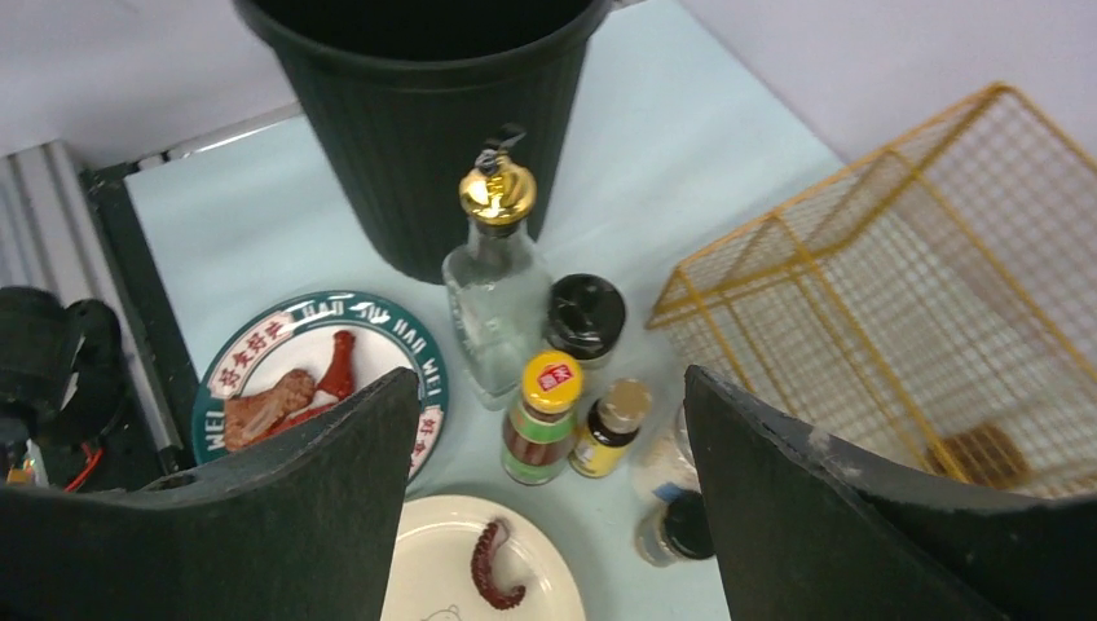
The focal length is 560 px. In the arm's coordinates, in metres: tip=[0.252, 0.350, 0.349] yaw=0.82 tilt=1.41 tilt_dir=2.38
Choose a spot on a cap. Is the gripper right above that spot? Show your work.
Cap: pixel (554, 374)
Going straight down, the gripper lands at: (520, 541)
Gap right in the image ~ 0.012 m
Gap up in the image ~ 0.060 m
Image right, in the arm's axes = (cos(yaw), sin(yaw)) = (cos(0.82), sin(0.82)) = (0.682, 0.731)
Image up, in the arm's axes = (-sin(yaw), cos(yaw)) = (-0.731, 0.682)
Move = gap right * image right + gap up * image up = 0.012 * (0.682, 0.731) + 0.060 * (-0.731, 0.682) = (-0.036, 0.050) m
Target = tip + move = (0.252, 0.350) + (-0.036, 0.050) = (0.216, 0.400) m
Distance to move = sqrt((-0.036)**2 + 0.050**2) = 0.062 m
Lined up (within 0.02 m)? 0.062 >= 0.02, so no
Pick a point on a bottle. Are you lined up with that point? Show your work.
Bottle: pixel (497, 277)
Going straight down, the gripper lands at: (520, 541)
Gap right in the image ~ -0.021 m
Gap up in the image ~ 0.110 m
Image right, in the arm's axes = (cos(yaw), sin(yaw)) = (cos(0.82), sin(0.82)) = (0.682, 0.731)
Image up, in the arm's axes = (-sin(yaw), cos(yaw)) = (-0.731, 0.682)
Move = gap right * image right + gap up * image up = -0.021 * (0.682, 0.731) + 0.110 * (-0.731, 0.682) = (-0.095, 0.060) m
Target = tip + move = (0.252, 0.350) + (-0.095, 0.060) = (0.157, 0.410) m
Distance to move = sqrt((-0.095)**2 + 0.060**2) = 0.112 m
Lined up (within 0.02 m)? 0.112 >= 0.02, so no
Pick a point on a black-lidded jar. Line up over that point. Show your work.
Black-lidded jar: pixel (587, 313)
Going straight down, the gripper lands at: (520, 541)
Gap right in the image ~ 0.042 m
Gap up in the image ~ 0.140 m
Image right, in the arm's axes = (cos(yaw), sin(yaw)) = (cos(0.82), sin(0.82)) = (0.682, 0.731)
Image up, in the arm's axes = (-sin(yaw), cos(yaw)) = (-0.731, 0.682)
Move = gap right * image right + gap up * image up = 0.042 * (0.682, 0.731) + 0.140 * (-0.731, 0.682) = (-0.074, 0.126) m
Target = tip + move = (0.252, 0.350) + (-0.074, 0.126) = (0.178, 0.476) m
Distance to move = sqrt((-0.074)**2 + 0.126**2) = 0.146 m
Lined up before moving (within 0.02 m)? 0.146 >= 0.02, so no
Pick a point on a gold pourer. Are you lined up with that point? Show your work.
Gold pourer: pixel (497, 188)
Going straight down, the gripper lands at: (520, 541)
Gap right in the image ~ -0.021 m
Gap up in the image ~ 0.116 m
Image right, in the arm's axes = (cos(yaw), sin(yaw)) = (cos(0.82), sin(0.82)) = (0.682, 0.731)
Image up, in the arm's axes = (-sin(yaw), cos(yaw)) = (-0.731, 0.682)
Move = gap right * image right + gap up * image up = -0.021 * (0.682, 0.731) + 0.116 * (-0.731, 0.682) = (-0.099, 0.064) m
Target = tip + move = (0.252, 0.350) + (-0.099, 0.064) = (0.153, 0.414) m
Distance to move = sqrt((-0.099)**2 + 0.064**2) = 0.118 m
Lined up (within 0.02 m)? 0.118 >= 0.02, so no
